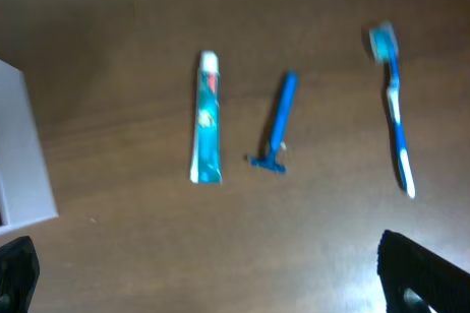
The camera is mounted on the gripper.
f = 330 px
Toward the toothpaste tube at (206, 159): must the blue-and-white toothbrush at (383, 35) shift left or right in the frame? Left
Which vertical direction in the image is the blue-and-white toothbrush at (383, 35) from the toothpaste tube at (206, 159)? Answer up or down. Up
